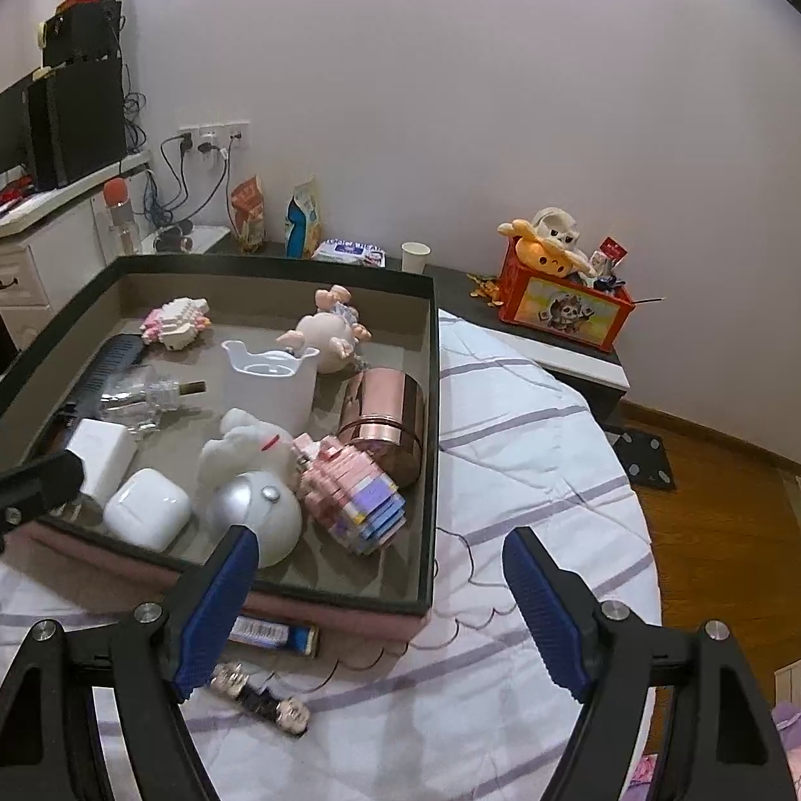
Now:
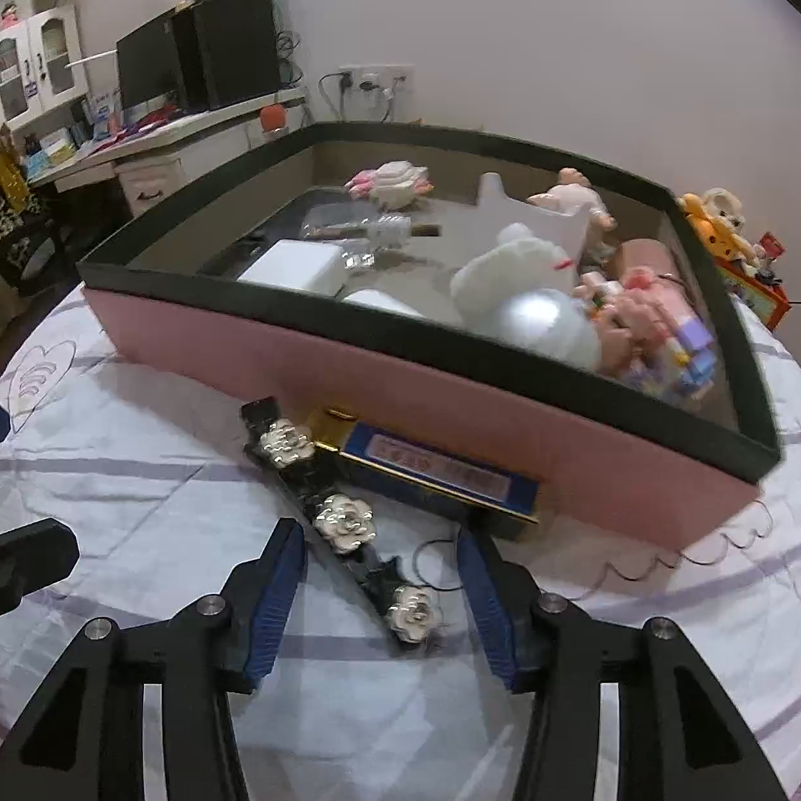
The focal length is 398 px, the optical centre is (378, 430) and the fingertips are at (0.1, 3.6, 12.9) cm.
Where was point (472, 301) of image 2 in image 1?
[206, 483]
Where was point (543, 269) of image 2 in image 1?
[253, 452]
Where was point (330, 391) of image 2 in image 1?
[120, 575]
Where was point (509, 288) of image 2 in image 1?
[227, 474]
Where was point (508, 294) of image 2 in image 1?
[227, 479]
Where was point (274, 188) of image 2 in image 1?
[85, 337]
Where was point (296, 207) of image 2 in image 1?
[104, 356]
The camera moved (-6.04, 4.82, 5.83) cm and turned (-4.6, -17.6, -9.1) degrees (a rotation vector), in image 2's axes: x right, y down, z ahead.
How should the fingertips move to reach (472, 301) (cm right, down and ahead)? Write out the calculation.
Same point in image 1: (206, 483)
Lens distortion: too large to triangulate
Depth by eye ≈ 13.9 cm
Right of the camera ≈ 3.5 cm
Down from the camera ≈ -4.8 cm
From the fingertips = (right, down, depth) − fingertips = (3.5, -4.8, 13.9) − (0.1, 3.6, 12.9) = (3.4, -8.4, 1.0) cm
Between the fingers? no
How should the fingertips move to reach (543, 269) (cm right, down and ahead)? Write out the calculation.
Same point in image 1: (253, 452)
Lens distortion: too large to triangulate
Depth by eye ≈ 12.0 cm
Right of the camera ≈ 5.7 cm
Down from the camera ≈ -5.5 cm
From the fingertips = (right, down, depth) − fingertips = (5.7, -5.5, 12.0) − (0.1, 3.6, 12.9) = (5.6, -9.1, -0.9) cm
Between the fingers? no
